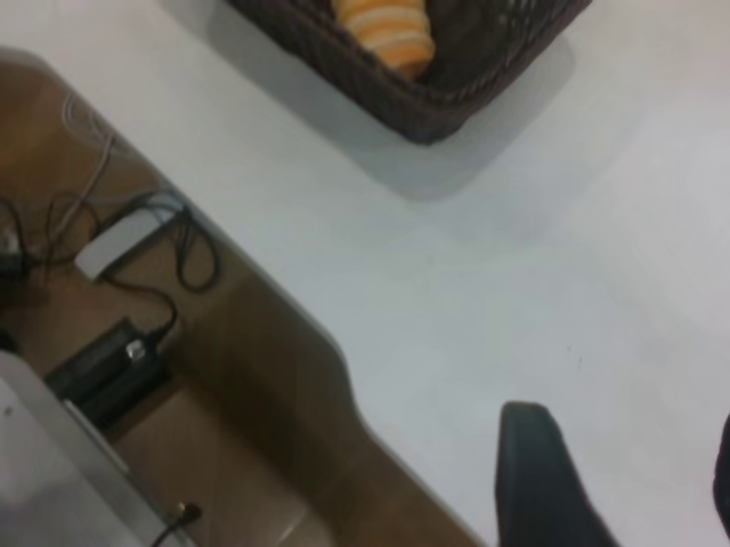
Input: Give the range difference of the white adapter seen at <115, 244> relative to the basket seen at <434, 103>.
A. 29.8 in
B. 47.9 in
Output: B. 47.9 in
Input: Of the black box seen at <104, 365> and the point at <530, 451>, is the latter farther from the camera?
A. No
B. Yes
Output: A. No
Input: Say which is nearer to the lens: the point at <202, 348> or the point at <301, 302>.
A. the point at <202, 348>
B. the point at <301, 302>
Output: B. the point at <301, 302>
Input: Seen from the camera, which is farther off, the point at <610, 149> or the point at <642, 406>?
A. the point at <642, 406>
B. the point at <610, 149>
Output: B. the point at <610, 149>
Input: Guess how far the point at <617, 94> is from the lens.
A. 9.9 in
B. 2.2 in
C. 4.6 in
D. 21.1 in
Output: D. 21.1 in
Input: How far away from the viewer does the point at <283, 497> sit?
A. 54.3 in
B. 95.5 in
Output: A. 54.3 in
